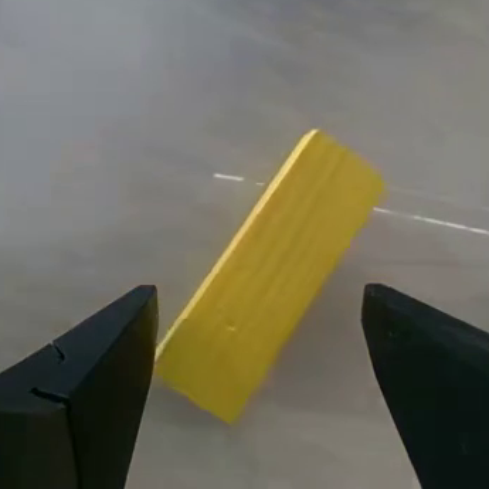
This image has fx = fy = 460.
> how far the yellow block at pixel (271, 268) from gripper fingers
I'd put it at 0.5 inches.
